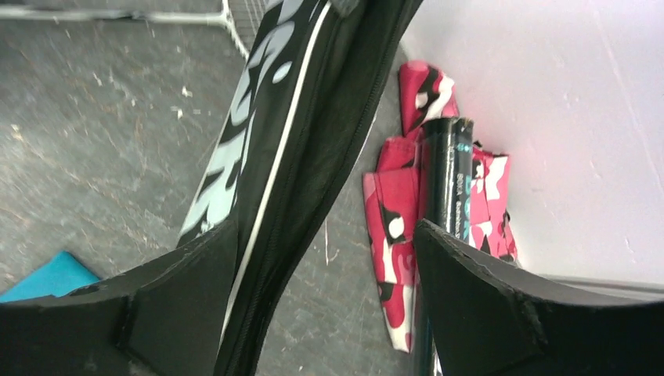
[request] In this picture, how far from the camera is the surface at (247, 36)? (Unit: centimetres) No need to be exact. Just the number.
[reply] 40
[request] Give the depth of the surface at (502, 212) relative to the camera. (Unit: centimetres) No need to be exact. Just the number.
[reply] 56
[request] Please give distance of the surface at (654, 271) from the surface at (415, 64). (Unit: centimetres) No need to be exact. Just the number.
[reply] 50
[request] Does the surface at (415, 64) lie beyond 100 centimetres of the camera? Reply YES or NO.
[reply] NO
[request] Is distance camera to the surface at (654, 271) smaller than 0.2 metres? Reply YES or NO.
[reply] NO
